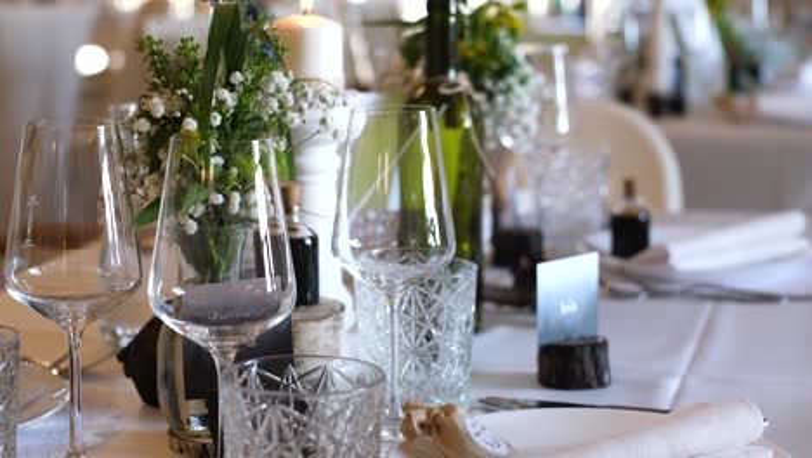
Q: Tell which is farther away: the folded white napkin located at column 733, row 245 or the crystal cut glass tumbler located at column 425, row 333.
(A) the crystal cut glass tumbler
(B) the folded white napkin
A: B
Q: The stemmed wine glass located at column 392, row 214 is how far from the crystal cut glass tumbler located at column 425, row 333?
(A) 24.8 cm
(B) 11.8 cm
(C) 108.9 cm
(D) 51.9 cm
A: B
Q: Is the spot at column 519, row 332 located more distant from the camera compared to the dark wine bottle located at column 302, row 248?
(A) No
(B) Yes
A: B
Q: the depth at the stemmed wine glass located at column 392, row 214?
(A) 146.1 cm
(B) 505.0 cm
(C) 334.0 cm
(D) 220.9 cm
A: A
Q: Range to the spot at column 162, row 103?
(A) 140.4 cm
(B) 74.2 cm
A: A
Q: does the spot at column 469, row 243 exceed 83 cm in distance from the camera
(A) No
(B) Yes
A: B
